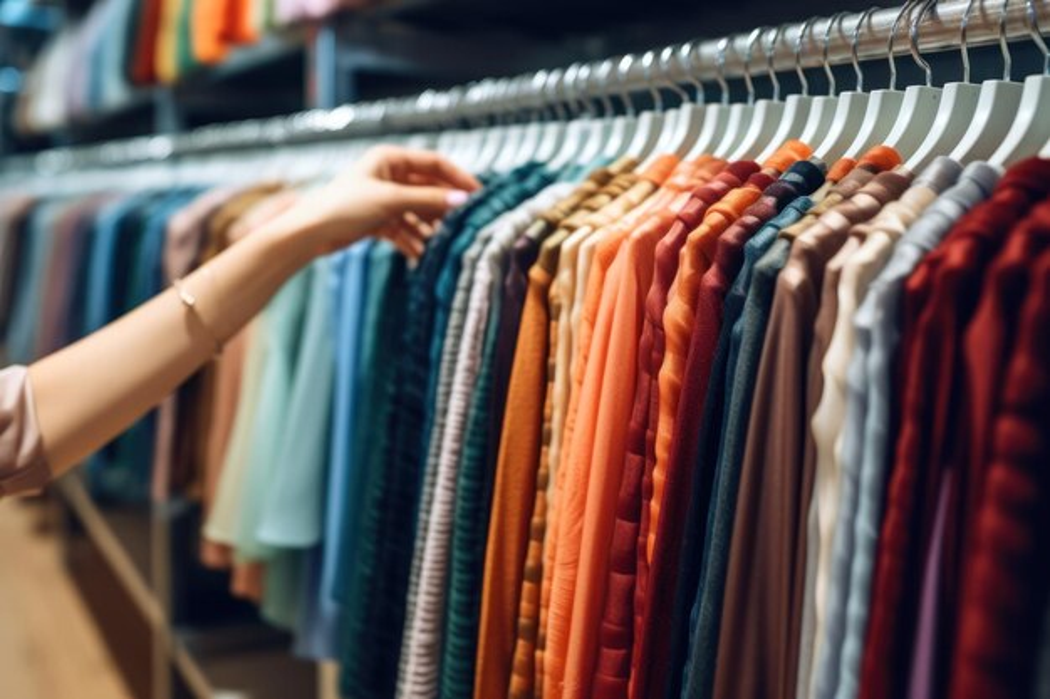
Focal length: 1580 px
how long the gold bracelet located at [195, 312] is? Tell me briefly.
The maximum extent of the gold bracelet located at [195, 312] is roughly 0.063 meters.

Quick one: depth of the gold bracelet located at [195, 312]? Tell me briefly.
The camera sees the gold bracelet located at [195, 312] at a depth of 1.156 meters.

